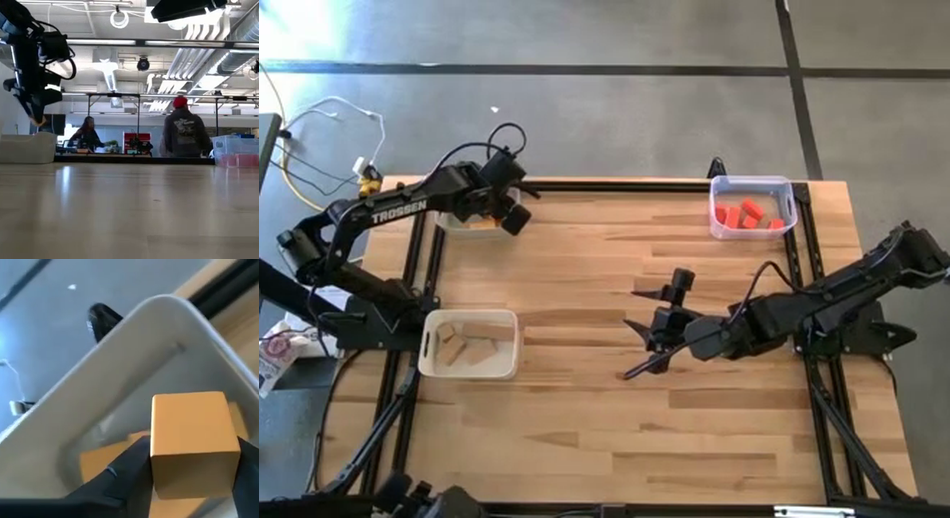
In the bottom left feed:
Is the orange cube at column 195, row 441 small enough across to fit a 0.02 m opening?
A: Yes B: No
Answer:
B
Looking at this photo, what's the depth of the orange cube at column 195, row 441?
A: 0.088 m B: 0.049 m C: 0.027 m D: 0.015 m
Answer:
A
